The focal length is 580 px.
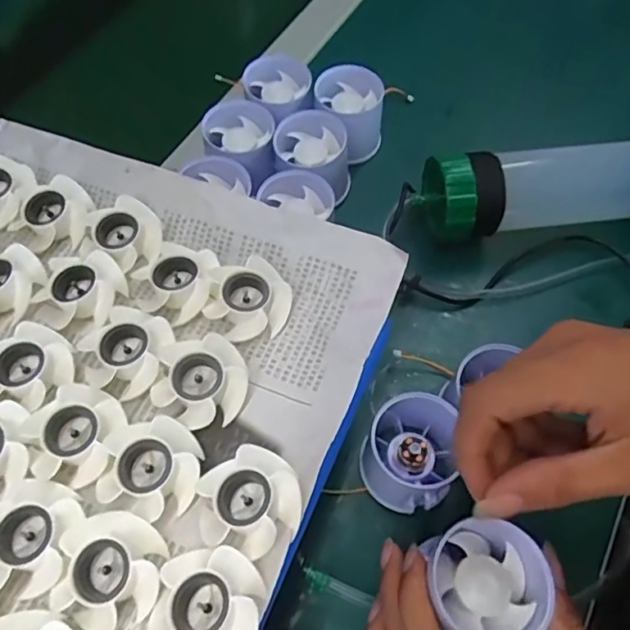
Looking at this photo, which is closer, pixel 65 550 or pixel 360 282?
pixel 65 550

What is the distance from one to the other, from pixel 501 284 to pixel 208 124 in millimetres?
238

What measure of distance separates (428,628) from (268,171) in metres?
0.289

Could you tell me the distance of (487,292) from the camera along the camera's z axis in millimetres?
395

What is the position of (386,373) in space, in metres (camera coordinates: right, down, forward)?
(0.047, 0.038, 0.380)

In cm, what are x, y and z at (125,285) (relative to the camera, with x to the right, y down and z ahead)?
(-9.9, -1.5, 30.2)

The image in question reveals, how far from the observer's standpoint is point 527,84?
984 millimetres

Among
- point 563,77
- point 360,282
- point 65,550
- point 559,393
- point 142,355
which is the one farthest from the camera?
point 563,77

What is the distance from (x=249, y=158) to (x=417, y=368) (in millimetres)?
181

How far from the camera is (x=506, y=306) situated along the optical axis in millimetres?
398

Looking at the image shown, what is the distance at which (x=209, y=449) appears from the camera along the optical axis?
0.265 metres

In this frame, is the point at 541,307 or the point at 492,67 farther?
the point at 492,67

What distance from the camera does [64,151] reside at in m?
0.338

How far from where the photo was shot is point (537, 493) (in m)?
0.214

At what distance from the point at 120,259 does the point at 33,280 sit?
0.150 feet

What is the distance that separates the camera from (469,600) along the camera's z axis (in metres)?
0.248

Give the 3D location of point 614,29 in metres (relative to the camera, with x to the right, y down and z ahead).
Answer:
(0.417, -0.397, 0.800)

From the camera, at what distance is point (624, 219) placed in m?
0.415

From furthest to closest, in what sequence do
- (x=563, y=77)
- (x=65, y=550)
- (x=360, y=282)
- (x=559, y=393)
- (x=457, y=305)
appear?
(x=563, y=77) → (x=457, y=305) → (x=360, y=282) → (x=65, y=550) → (x=559, y=393)

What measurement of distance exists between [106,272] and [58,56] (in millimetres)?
1109

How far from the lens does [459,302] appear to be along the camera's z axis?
395 mm

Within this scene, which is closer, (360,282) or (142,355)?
(142,355)

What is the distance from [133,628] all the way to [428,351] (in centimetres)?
23.4
